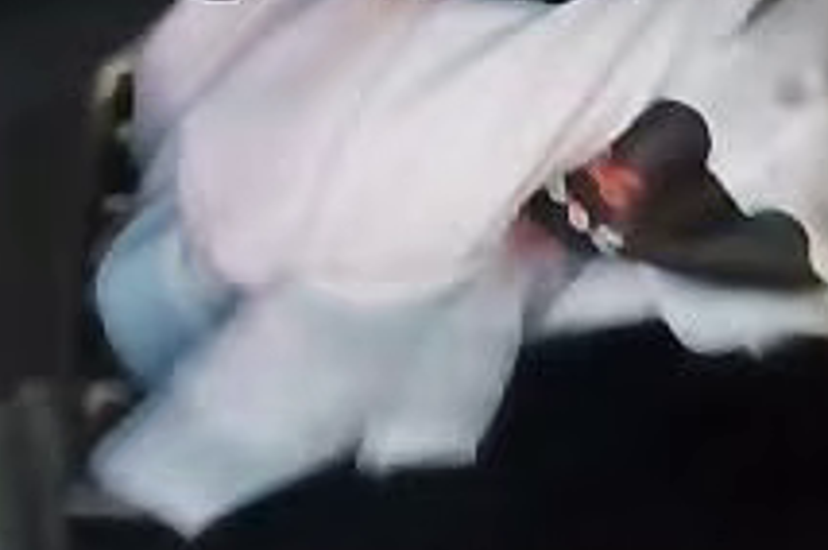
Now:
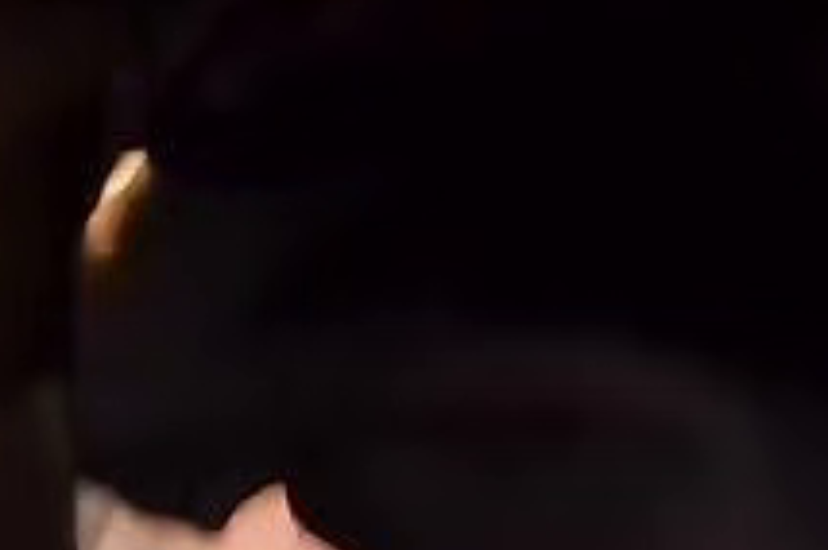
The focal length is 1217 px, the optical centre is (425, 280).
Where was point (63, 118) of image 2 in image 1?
on the gripper
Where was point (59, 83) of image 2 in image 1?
on the gripper
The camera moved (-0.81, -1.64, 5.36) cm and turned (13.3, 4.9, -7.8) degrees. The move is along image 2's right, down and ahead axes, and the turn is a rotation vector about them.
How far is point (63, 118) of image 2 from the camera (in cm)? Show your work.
In image 1: it moves with the camera, so can't triangulate
Estimated depth ≈ 6.1 cm
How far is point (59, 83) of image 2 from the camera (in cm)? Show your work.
In image 1: it moves with the camera, so can't triangulate
Estimated depth ≈ 6.0 cm
